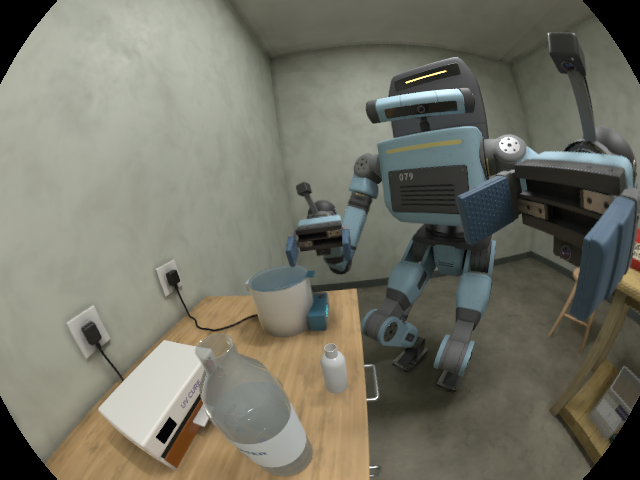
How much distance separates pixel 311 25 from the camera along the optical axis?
45.42 inches

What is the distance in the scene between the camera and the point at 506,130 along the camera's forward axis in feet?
4.95

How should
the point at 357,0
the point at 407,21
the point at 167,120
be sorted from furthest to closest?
1. the point at 407,21
2. the point at 357,0
3. the point at 167,120

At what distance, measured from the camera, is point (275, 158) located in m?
1.68

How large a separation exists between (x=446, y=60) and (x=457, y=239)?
750 mm

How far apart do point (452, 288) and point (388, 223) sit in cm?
89.2

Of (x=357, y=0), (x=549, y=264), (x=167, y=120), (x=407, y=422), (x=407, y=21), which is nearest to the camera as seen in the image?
(x=167, y=120)

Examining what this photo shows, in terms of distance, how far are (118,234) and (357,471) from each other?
2.046ft

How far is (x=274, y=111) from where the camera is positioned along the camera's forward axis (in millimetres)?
1733

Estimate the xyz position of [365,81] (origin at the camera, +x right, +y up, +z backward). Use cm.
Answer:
(42.9, 149.5, -160.6)

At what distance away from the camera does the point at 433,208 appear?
61.7cm

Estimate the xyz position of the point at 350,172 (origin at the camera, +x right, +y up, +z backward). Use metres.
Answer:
(0.275, 0.608, -1.855)

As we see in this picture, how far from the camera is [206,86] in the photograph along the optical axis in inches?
27.18

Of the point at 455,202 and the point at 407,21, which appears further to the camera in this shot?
the point at 407,21

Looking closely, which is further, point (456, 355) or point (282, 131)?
point (282, 131)

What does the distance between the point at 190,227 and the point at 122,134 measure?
15.15 inches

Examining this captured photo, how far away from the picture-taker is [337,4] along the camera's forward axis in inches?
35.39

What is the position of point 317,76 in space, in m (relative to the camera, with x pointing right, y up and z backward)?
(-0.024, 1.563, -1.635)

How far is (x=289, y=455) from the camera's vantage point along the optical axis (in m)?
0.13

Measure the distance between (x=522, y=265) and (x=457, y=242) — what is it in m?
2.08

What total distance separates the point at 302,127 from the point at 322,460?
2091 millimetres

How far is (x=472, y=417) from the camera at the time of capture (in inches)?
22.32

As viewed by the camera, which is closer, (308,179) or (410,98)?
(410,98)
